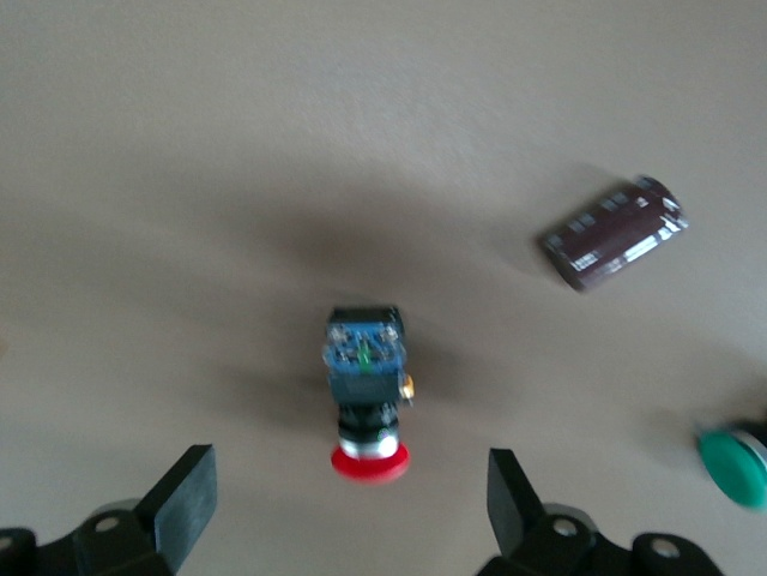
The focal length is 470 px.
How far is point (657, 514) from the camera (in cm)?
25.9
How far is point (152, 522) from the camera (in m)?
0.11
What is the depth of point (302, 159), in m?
0.21
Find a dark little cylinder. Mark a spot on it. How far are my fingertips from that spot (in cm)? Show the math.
Where the fingertips would meet: pixel (355, 459), depth ≈ 16.4 cm
Dark little cylinder: pixel (638, 216), depth ≈ 19.6 cm
Ahead = object depth - fingertip depth = 19.6 - 16.4 = 3.2 cm
Right of the fingertips ≈ 11.8 cm
Down from the fingertips ≈ -9.1 cm
Straight-line distance = sqrt(ahead^2 + right^2 + down^2) = sqrt(3.2^2 + 11.8^2 + (-9.1)^2) = 15.2 cm
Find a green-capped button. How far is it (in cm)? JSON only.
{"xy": [736, 467], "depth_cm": 23.1}
